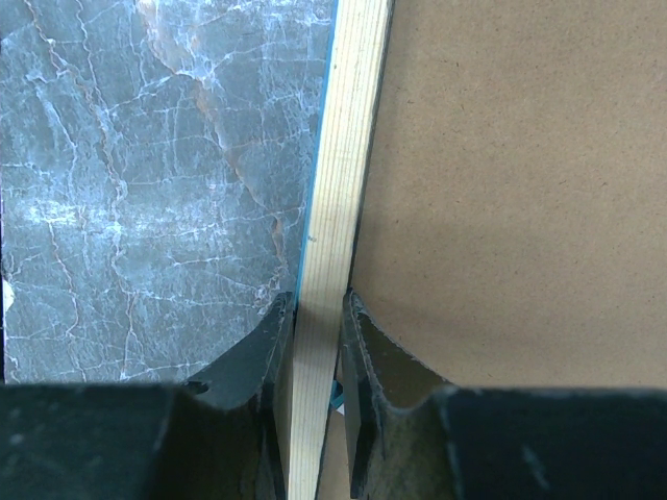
lens-to-spot at (65, 95) distance: 13.8 centimeters
viewer distance to the spot at (126, 166): 14.5 centimeters
the spot at (371, 74) distance from lens: 12.8 centimeters
the spot at (147, 132) camera depth: 14.3 centimeters
distance between the spot at (147, 132) and the spot at (449, 303): 11.5 centimeters
the spot at (331, 320) distance from lens: 14.4 centimeters
